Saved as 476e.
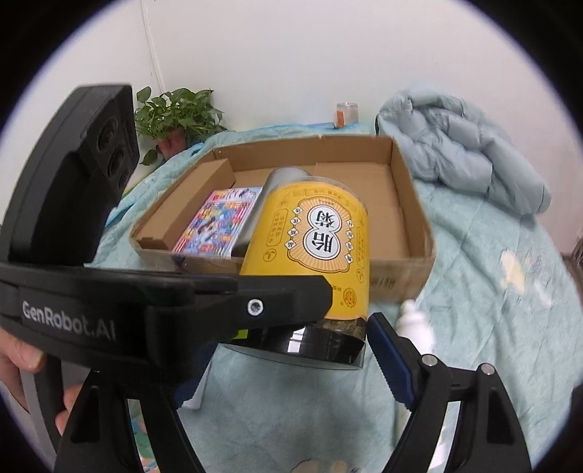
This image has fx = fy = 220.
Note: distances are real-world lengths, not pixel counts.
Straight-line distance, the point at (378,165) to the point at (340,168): 8.6 cm.
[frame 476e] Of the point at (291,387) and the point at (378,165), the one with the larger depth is the point at (378,165).
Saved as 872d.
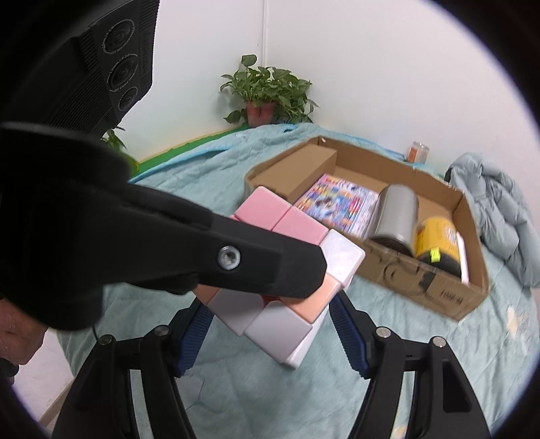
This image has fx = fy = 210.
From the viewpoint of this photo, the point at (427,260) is 19.5 cm away.
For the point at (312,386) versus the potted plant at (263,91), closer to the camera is the point at (312,386).
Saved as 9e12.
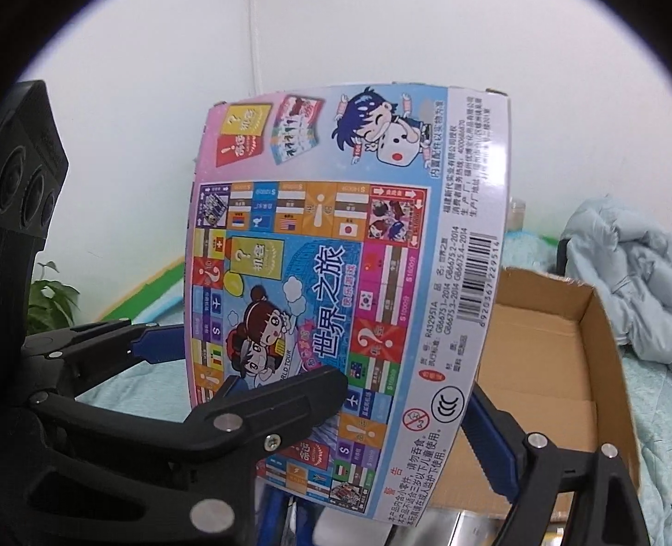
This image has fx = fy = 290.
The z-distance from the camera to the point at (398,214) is 8.8 cm.
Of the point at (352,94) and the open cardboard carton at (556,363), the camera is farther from the open cardboard carton at (556,363).
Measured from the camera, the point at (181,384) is 32.8 cm away.
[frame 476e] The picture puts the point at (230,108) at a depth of 83.1 cm.
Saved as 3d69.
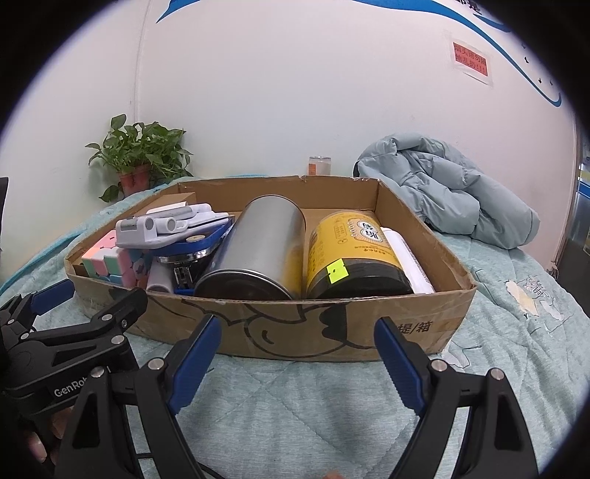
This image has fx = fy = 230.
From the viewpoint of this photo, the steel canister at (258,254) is 16.2 cm away.
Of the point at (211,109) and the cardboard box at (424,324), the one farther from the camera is the point at (211,109).
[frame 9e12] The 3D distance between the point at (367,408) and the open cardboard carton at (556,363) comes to 34.4 cm.
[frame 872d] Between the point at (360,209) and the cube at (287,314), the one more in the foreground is the cube at (287,314).
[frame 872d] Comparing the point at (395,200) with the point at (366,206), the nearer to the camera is the point at (395,200).
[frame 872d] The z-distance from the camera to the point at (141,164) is 65.1 cm.
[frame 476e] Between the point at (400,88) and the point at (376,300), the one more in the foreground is the point at (376,300).
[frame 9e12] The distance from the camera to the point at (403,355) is 8.9 cm.
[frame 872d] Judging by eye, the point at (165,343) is 6.6 cm from the camera.
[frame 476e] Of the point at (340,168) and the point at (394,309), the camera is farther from the point at (340,168).
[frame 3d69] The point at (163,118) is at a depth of 75.0 cm.
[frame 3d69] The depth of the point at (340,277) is 13.9 cm.
